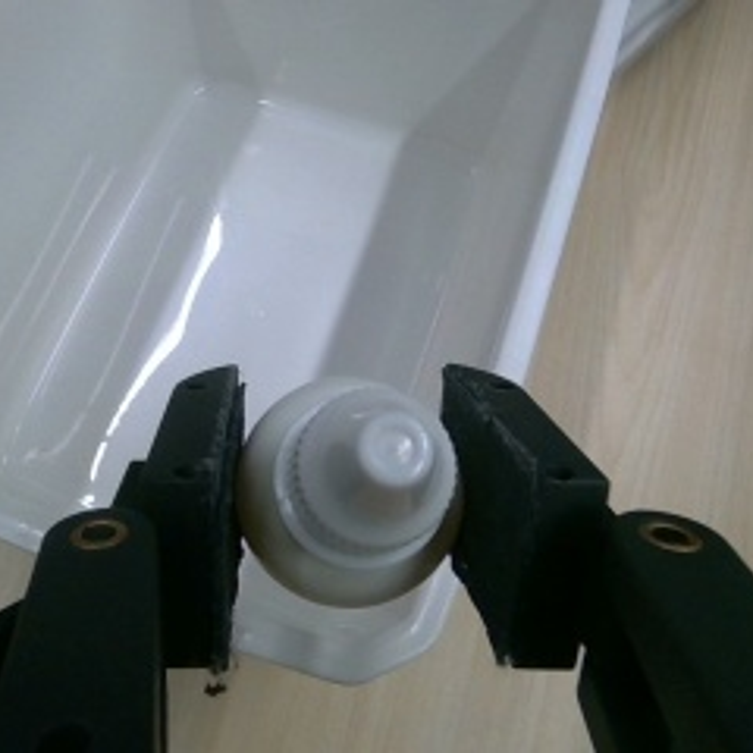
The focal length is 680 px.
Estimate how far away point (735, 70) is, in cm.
33.8
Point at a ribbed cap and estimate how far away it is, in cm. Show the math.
Location: (349, 484)
Opposite edges: (371, 390), (371, 566)
Span in the image = 566 - 390 = 176 px
True span ≈ 2.2 cm
Distance = focal length · true span / span in the image = 680 · 2.2 / 176 = 8.5 cm
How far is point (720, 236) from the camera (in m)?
0.308
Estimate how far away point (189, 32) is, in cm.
30.9
